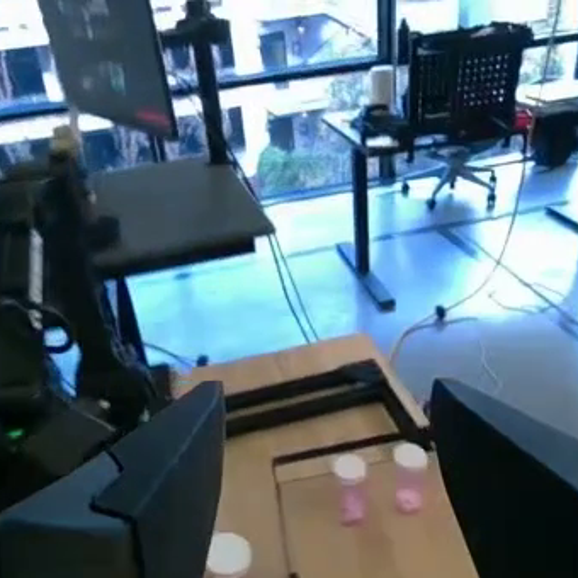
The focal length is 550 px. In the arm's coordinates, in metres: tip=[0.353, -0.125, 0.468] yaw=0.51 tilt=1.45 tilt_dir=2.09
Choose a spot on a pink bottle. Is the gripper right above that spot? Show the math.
Pink bottle: pixel (351, 468)
Where the gripper would land: below the picture
Error right in the picture ≈ 0.024 m
Error up in the picture ≈ 0.244 m
Picture right, in the arm's axes = (cos(yaw), sin(yaw)) = (cos(0.51), sin(0.51)) = (0.873, 0.488)
Picture up, in the arm's axes = (-sin(yaw), cos(yaw)) = (-0.488, 0.873)
Move = error right · picture right + error up · picture up = 0.024 · (0.873, 0.488) + 0.244 · (-0.488, 0.873) = (-0.098, 0.225) m
New position = tip + move = (0.353, -0.125) + (-0.098, 0.225) = (0.255, 0.100) m
Length of the move = √((-0.098)² + 0.225²) = 0.245 m
Lined up (within 0.02 m)? 0.245 ≥ 0.02, so no
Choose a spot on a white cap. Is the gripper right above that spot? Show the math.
White cap: pixel (230, 549)
Where the gripper would land: below the picture
Error right in the picture ≈ -0.060 m
Error up in the picture ≈ 0.142 m
Picture right, in the arm's axes = (cos(yaw), sin(yaw)) = (cos(0.51), sin(0.51)) = (0.873, 0.488)
Picture up, in the arm's axes = (-sin(yaw), cos(yaw)) = (-0.488, 0.873)
Move = error right · picture right + error up · picture up = -0.060 · (0.873, 0.488) + 0.142 · (-0.488, 0.873) = (-0.122, 0.095) m
New position = tip + move = (0.353, -0.125) + (-0.122, 0.095) = (0.231, -0.030) m
Length of the move = √((-0.122)² + 0.095²) = 0.155 m
Lined up (within 0.02 m)? 0.155 ≥ 0.02, so no
